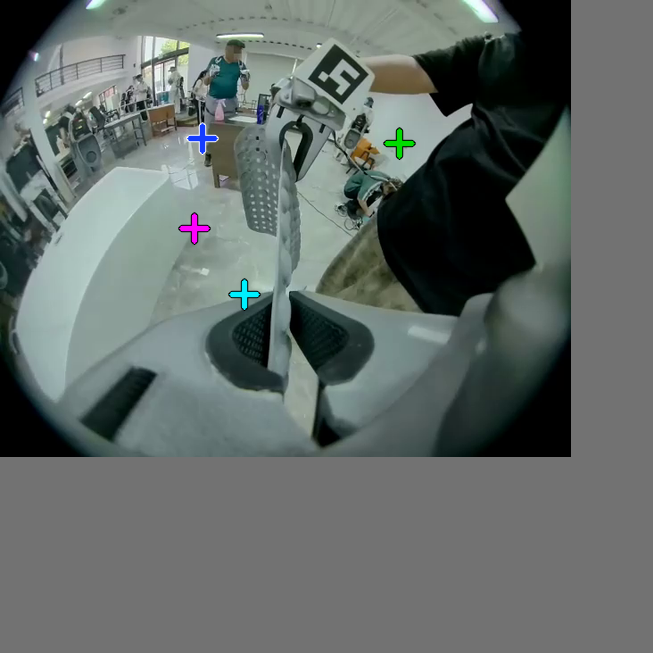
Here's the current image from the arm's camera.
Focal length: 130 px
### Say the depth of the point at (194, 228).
108 centimetres, roughly.

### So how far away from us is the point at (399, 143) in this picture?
Around 174 centimetres.

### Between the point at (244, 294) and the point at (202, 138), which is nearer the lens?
The point at (244, 294) is closer.

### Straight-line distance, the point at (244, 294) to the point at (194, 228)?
About 75 centimetres apart.

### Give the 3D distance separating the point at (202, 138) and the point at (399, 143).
Roughly 394 centimetres in a straight line.

